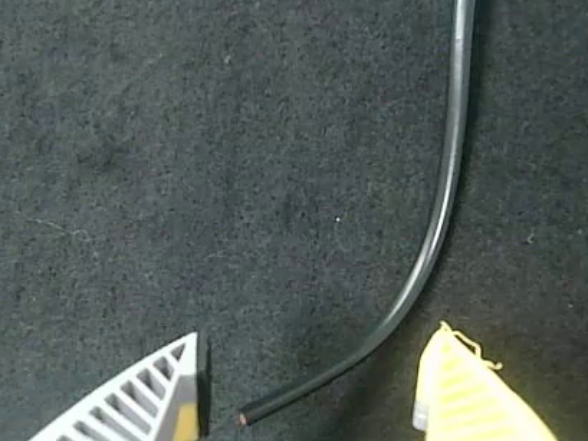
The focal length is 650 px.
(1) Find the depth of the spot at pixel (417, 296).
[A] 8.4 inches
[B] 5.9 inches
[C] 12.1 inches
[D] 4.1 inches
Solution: B
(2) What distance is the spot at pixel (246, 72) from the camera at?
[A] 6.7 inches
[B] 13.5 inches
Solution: A
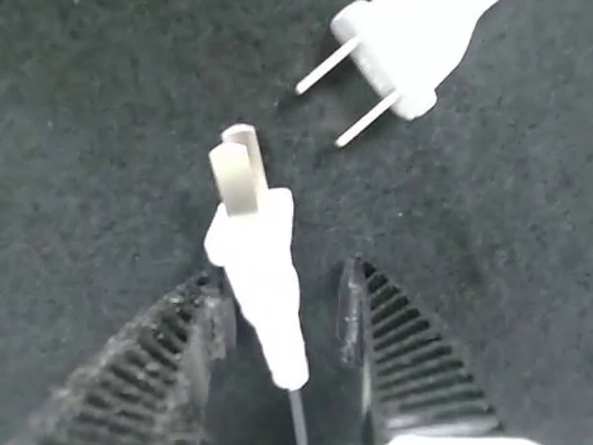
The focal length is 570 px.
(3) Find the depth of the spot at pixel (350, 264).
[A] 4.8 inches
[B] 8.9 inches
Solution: A
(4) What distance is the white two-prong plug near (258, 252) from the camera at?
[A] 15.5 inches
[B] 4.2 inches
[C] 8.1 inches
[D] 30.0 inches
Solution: B
